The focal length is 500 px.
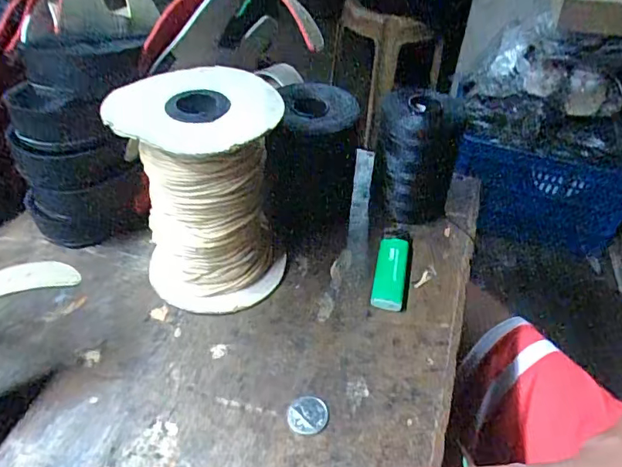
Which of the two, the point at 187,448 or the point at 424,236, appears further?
the point at 424,236

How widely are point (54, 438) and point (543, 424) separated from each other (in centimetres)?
40.8

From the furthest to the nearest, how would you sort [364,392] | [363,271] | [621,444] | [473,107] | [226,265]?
[473,107] > [363,271] > [226,265] > [364,392] > [621,444]

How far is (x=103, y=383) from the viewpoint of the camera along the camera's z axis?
32.6 cm

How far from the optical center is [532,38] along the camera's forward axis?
1093 mm

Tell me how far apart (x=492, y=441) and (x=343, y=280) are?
0.740 ft

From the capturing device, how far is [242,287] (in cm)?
37.7

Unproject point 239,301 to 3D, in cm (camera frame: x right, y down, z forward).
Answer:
(-5.2, 4.9, 37.1)

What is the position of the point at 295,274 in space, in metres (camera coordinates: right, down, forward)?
(-0.012, 0.033, 0.397)

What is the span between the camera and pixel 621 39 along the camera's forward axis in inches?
40.78

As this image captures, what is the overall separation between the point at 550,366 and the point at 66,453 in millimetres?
418

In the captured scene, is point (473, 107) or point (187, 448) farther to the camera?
point (473, 107)

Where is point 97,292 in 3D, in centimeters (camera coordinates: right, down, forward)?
(-15.5, 4.3, 37.6)

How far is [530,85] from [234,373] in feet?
3.463

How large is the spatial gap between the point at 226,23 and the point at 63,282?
0.794ft

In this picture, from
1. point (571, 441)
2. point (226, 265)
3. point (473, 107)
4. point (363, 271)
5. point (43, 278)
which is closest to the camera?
point (43, 278)

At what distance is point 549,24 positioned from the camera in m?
1.057

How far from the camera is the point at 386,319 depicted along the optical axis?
0.367 metres

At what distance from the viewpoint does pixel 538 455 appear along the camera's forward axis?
45.4cm

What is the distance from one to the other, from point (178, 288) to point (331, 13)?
291mm

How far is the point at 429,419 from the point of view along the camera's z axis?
31.3 centimetres

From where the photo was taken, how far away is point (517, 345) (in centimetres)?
49.7

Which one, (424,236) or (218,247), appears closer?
(218,247)
